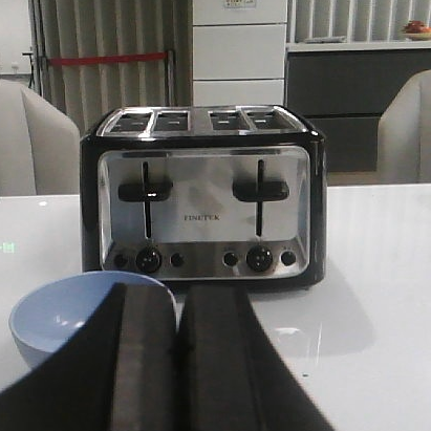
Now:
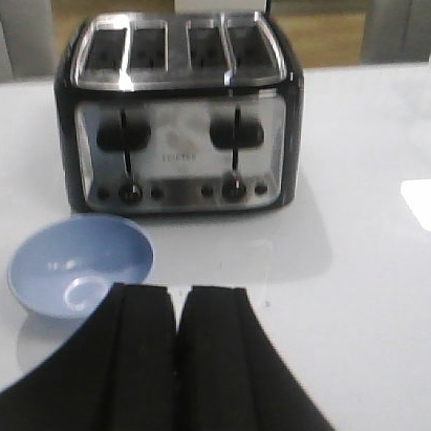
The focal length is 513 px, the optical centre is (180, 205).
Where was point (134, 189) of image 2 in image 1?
[154, 253]
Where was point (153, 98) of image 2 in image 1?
[176, 147]
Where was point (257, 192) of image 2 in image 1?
[284, 262]
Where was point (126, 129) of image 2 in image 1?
[148, 183]
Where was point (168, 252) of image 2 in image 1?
hidden
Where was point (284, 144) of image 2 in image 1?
[311, 204]
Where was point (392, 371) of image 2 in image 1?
out of view
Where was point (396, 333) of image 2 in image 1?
out of view
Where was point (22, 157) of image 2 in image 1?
[38, 243]
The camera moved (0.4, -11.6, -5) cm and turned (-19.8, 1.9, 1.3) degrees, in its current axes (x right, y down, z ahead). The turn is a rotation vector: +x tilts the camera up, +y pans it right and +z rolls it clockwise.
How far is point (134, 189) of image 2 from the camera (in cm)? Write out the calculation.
Match in image 1: (154, 253)
Lens distortion: small
Corrected for the turn = (154, 253) rotated by (19.8, -1.9, -1.3) degrees = (135, 73)
Shift in y = 73 − 189 = -116 px
Pixels from centre = 73 − 205 = -132 px
Depth = (focal length × move down − pixels from centre × move ahead) ÷ shift = (513 × (-11.6) − (-132) × (-5)) ÷ (-116) = (-5950.8 − 660) ÷ (-116) = -6610.8 ÷ (-116) = 57.0 cm
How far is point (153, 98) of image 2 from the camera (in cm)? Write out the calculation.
Match in image 1: (176, 147)
Lens distortion: small
Corrected for the turn = (176, 147) rotated by (19.8, -1.9, -1.3) degrees = (154, -48)
Shift in y = -48 − 98 = -146 px
Pixels from centre = -48 − 205 = -253 px
Depth = (focal length × move down − pixels from centre × move ahead) ÷ shift = (513 × (-11.6) − (-253) × (-5)) ÷ (-146) = (-5950.8 − 1265) ÷ (-146) = -7215.8 ÷ (-146) = 49.4 cm
